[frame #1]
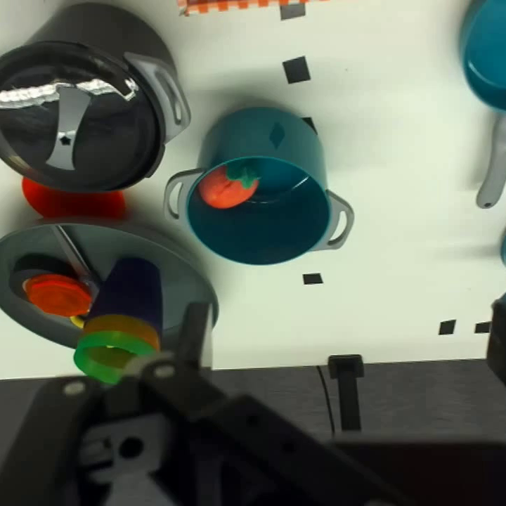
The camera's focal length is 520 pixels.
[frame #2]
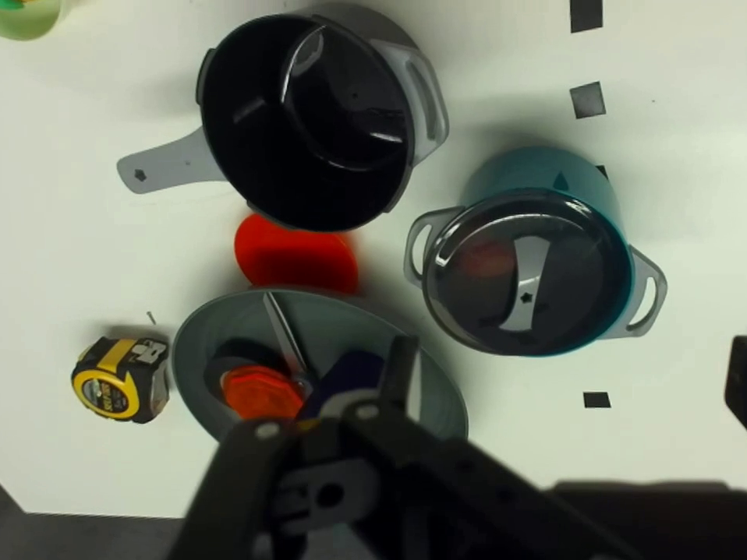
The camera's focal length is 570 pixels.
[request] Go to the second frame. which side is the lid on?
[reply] right
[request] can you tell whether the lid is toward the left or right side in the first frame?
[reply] left
